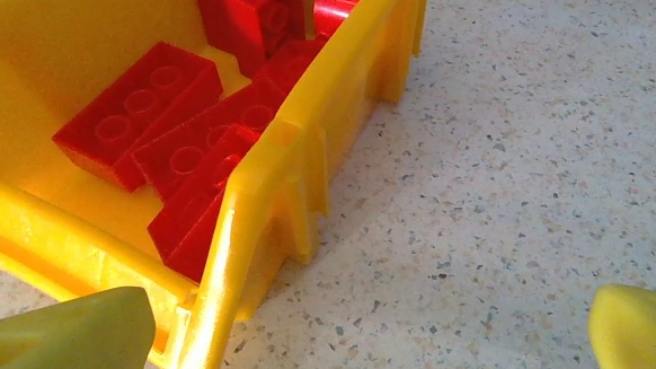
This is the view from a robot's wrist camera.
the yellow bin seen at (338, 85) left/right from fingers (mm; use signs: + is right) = -8
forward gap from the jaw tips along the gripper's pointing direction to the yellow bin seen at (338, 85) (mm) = 51
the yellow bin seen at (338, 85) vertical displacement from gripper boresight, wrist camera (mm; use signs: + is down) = -32
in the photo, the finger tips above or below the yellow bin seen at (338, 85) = below
